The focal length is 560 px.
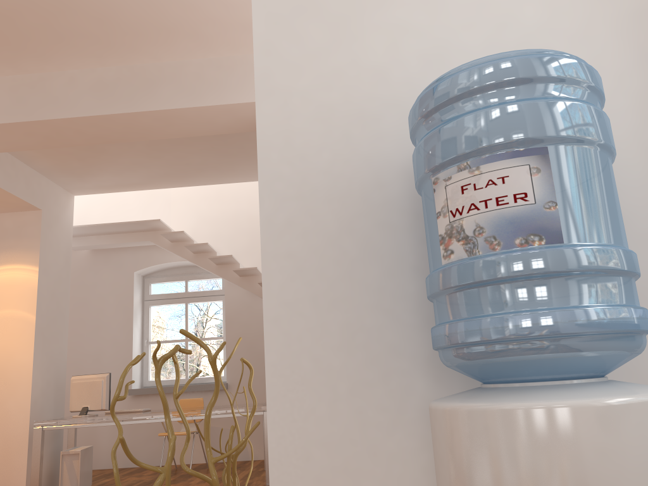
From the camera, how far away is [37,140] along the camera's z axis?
4.56m

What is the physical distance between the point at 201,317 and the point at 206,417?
28.4ft

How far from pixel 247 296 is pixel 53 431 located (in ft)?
9.41

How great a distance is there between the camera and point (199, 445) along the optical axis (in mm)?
7407

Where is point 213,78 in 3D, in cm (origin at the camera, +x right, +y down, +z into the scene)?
(-83, -125, 424)

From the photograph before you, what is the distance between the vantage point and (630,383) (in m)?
0.93

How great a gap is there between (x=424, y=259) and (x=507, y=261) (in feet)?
1.45

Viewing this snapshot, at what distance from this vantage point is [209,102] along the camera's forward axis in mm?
4196

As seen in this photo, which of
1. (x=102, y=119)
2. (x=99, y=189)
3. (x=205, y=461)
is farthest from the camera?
(x=205, y=461)

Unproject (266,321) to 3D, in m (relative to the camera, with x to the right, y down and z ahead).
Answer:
(-0.14, 0.19, 1.33)

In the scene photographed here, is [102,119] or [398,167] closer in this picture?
[398,167]

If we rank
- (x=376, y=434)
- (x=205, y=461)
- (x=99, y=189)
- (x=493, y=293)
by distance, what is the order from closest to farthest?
(x=493, y=293) < (x=376, y=434) < (x=99, y=189) < (x=205, y=461)

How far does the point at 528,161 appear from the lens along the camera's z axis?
932mm

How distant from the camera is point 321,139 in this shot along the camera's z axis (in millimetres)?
1427

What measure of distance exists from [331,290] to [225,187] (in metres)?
7.12

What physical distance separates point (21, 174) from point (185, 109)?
2.75 meters

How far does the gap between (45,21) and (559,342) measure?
3.99 metres

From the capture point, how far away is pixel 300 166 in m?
1.41

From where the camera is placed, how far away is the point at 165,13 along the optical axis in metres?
3.75

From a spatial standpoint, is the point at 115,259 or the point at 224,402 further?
the point at 115,259

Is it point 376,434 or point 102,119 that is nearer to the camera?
point 376,434

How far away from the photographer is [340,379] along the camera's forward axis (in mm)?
1285

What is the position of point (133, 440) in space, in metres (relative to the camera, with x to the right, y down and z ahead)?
(-2.53, 2.63, 7.47)
